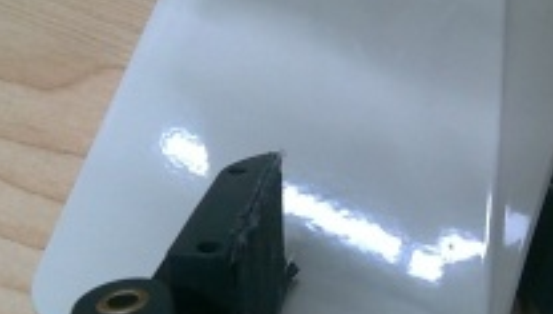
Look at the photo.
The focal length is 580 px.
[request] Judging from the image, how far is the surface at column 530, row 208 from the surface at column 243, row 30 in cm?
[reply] 8.5
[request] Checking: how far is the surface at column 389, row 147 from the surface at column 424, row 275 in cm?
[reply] 2.9
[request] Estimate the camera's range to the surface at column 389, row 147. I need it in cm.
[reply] 12.1
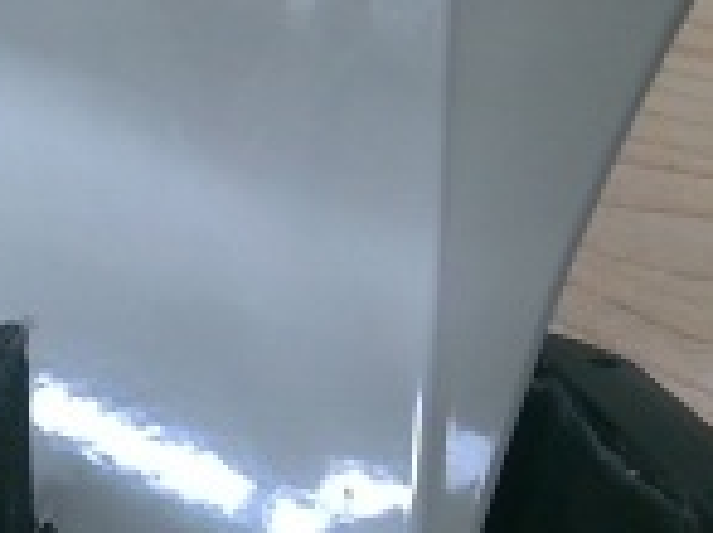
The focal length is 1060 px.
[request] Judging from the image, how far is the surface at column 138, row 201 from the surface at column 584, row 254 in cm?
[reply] 5.4
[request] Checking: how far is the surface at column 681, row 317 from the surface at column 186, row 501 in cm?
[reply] 6.2
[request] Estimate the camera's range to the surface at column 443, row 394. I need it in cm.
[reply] 11.8
